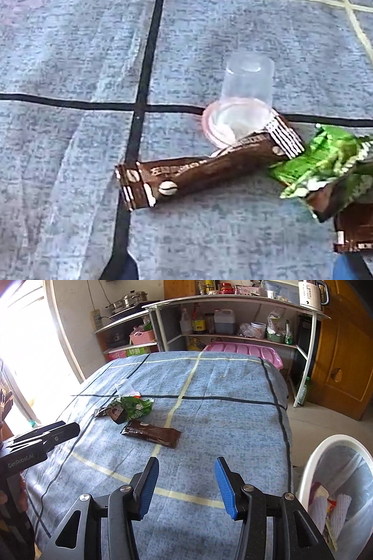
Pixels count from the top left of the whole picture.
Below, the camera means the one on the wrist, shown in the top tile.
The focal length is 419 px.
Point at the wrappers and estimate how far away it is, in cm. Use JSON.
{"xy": [328, 168], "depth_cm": 17.7}
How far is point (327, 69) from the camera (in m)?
0.292
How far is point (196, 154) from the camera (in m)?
0.222
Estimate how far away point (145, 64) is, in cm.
26.9
